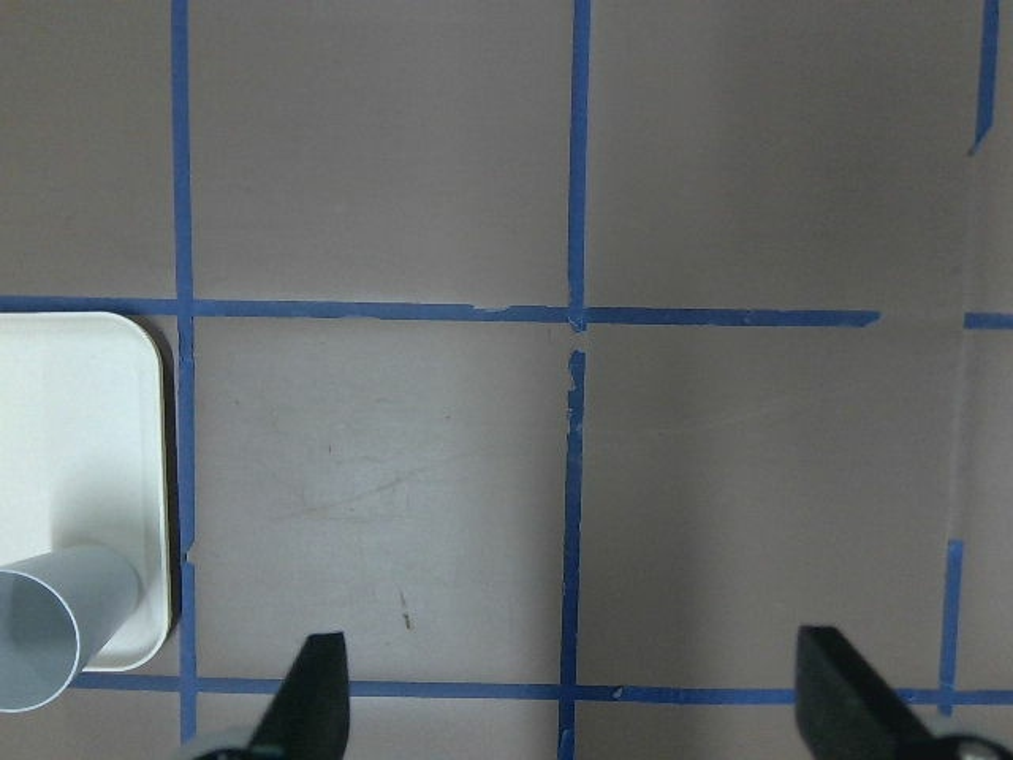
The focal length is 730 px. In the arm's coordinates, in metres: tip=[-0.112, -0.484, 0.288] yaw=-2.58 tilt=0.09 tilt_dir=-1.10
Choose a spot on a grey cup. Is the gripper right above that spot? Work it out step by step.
Grey cup: at (40, 635)
Spot straight below the gripper: (531, 461)
Offset right in the picture ≈ -0.292 m
Offset up in the picture ≈ -0.094 m
Picture right, in the arm's axes = (cos(yaw), sin(yaw)) = (cos(-2.58), sin(-2.58)) = (-0.846, -0.533)
Picture up, in the arm's axes = (-sin(yaw), cos(yaw)) = (0.533, -0.846)
Move = offset right × picture right + offset up × picture up = -0.292 × (-0.846, -0.533) + (-0.094) × (0.533, -0.846) = (0.197, 0.235) m
Target = tip + move = (-0.112, -0.484) + (0.197, 0.235) = (0.085, -0.249) m
Distance to move = √(0.197² + 0.235²) = 0.307 m
Lined up (within 0.02 m)? 0.307 ≥ 0.02, so no
